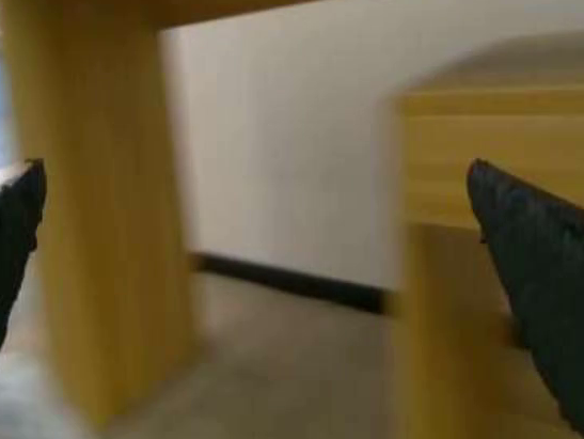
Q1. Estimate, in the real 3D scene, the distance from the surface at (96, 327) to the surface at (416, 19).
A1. 31.4 inches

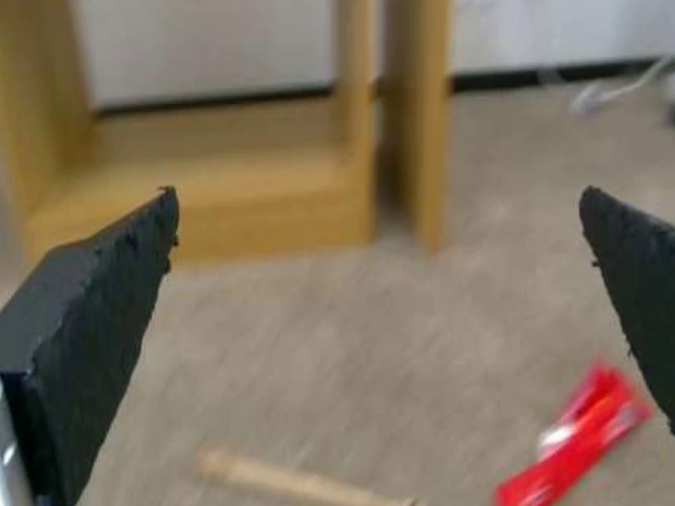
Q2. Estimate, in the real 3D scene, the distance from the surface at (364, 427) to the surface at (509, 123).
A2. 36.8 inches

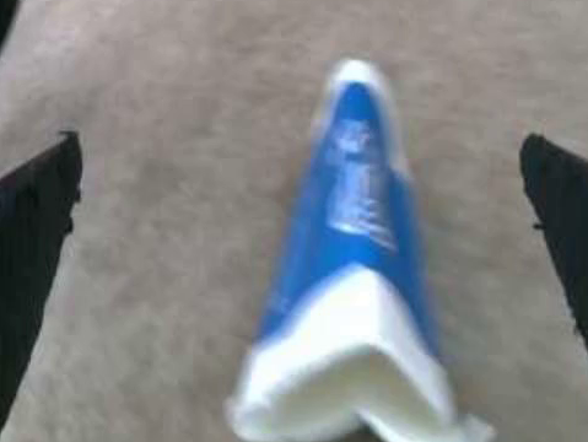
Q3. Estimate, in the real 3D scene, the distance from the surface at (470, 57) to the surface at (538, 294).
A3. 5.3 inches

